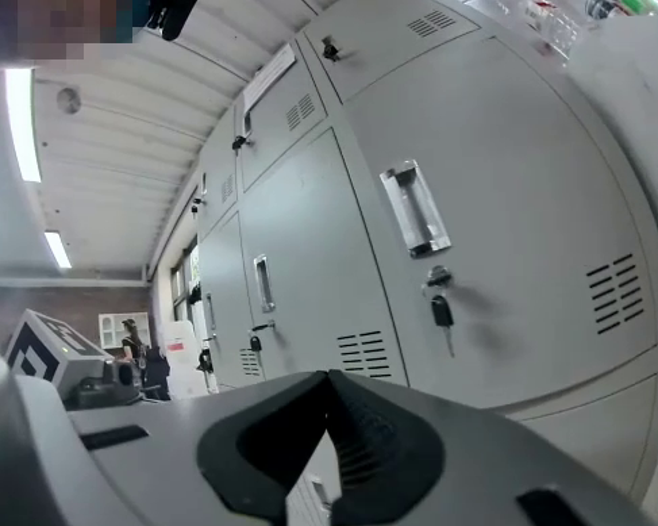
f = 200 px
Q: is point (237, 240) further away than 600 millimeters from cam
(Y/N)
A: N
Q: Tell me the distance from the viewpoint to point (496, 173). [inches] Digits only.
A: 6.3
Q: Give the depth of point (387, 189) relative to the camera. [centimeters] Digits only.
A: 23.2
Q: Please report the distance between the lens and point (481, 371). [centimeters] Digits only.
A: 15.3
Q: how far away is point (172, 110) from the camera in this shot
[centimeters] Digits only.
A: 127.4
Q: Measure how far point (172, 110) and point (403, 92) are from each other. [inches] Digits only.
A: 82.4
